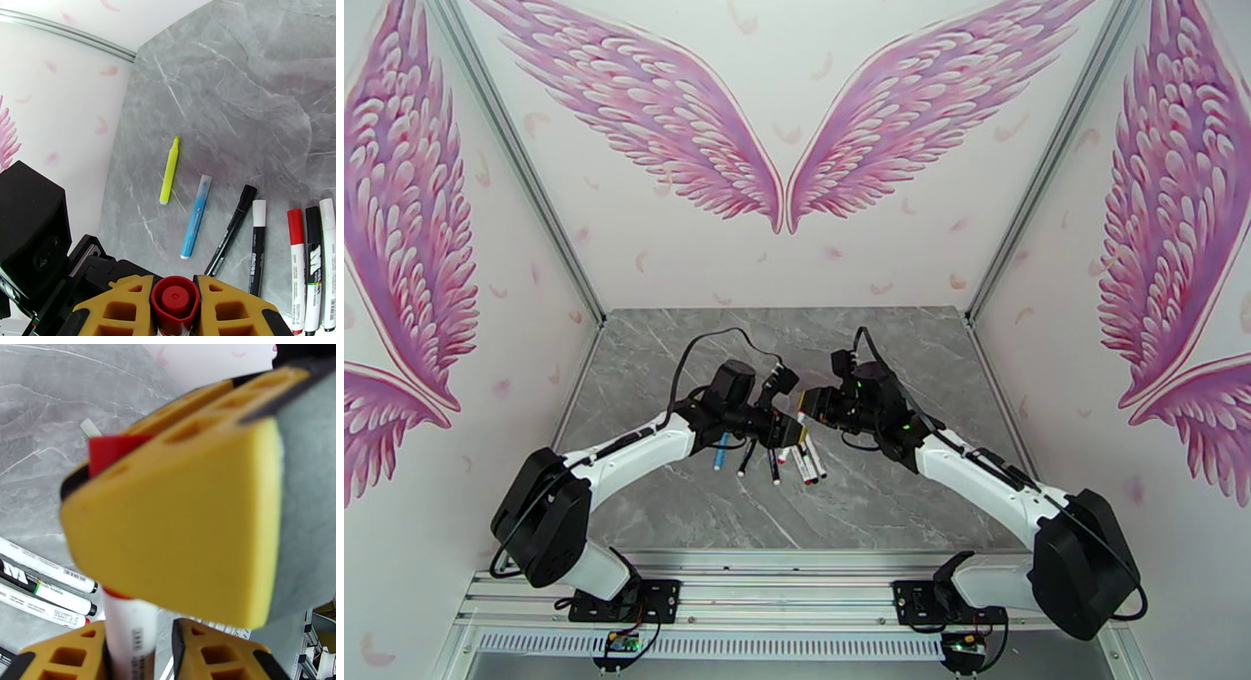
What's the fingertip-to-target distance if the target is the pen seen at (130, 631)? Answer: Approx. 2.8 cm
